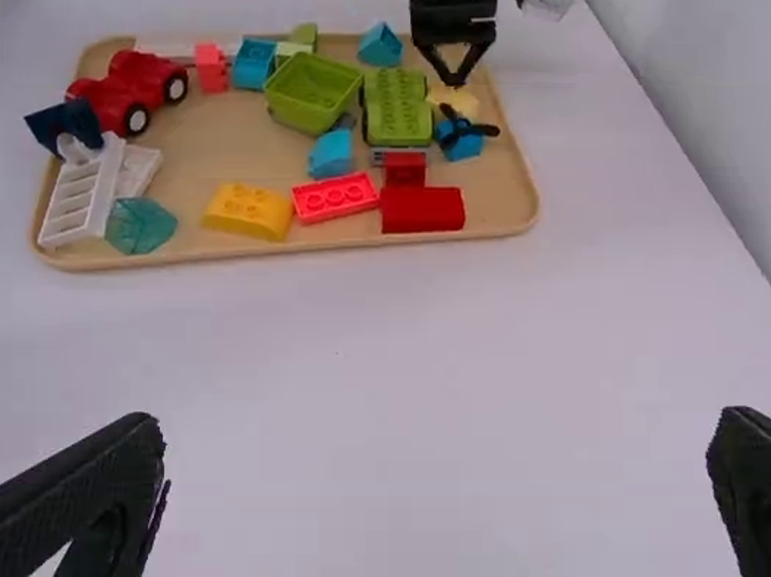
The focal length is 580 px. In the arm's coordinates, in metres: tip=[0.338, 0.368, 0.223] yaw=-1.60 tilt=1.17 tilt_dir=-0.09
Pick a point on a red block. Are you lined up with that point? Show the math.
Red block: pixel (414, 210)
Going straight down, the gripper lands: below the image
Error right in the image ≈ 0.011 m
Error up in the image ≈ 0.265 m
Image right, in the arm's axes = (cos(yaw), sin(yaw)) = (cos(-1.60), sin(-1.60)) = (-0.029, -1.000)
Image up, in the arm's axes = (-sin(yaw), cos(yaw)) = (1.000, -0.029)
Move = error right × image right + error up × image up = 0.011 × (-0.029, -1.000) + 0.265 × (1.000, -0.029) = (0.265, -0.019) m
Goal = tip + move = (0.338, 0.368) + (0.265, -0.019) = (0.603, 0.349) m
Distance to move = √(0.265² + (-0.019)²) = 0.266 m
Lined up (within 0.02 m)? 0.266 ≥ 0.02, so no
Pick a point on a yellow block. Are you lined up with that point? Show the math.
Yellow block: pixel (241, 210)
Going straight down, the gripper lands: below the image
Error right in the image ≈ -0.114 m
Error up in the image ≈ 0.249 m
Image right, in the arm's axes = (cos(yaw), sin(yaw)) = (cos(-1.60), sin(-1.60)) = (-0.029, -1.000)
Image up, in the arm's axes = (-sin(yaw), cos(yaw)) = (1.000, -0.029)
Move = error right × image right + error up × image up = -0.114 × (-0.029, -1.000) + 0.249 × (1.000, -0.029) = (0.252, 0.107) m
Goal = tip + move = (0.338, 0.368) + (0.252, 0.107) = (0.590, 0.475) m
Distance to move = √(0.252² + 0.107²) = 0.274 m
Lined up (within 0.02 m)? 0.274 ≥ 0.02, so no
